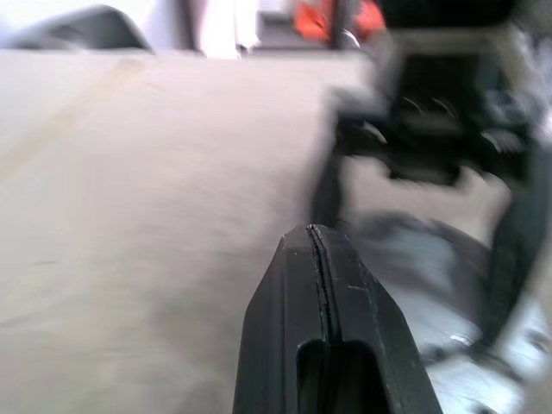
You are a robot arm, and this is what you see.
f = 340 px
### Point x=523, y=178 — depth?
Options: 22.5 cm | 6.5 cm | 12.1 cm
12.1 cm

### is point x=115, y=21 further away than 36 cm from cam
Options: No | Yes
Yes

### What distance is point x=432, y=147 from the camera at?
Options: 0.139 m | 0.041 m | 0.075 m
0.139 m

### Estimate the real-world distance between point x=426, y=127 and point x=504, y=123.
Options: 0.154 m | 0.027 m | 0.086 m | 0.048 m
0.027 m

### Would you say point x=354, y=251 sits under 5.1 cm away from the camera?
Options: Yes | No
No

